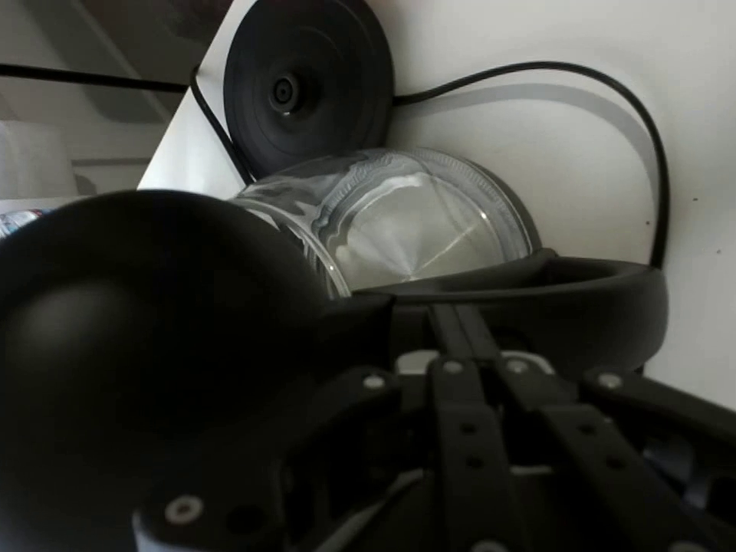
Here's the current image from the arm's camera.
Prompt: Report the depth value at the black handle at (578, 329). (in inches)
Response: 7.1 in or so.

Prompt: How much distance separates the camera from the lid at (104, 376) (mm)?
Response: I'd estimate 156 mm.

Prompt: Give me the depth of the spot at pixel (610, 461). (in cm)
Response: Somewhere near 9.0 cm.

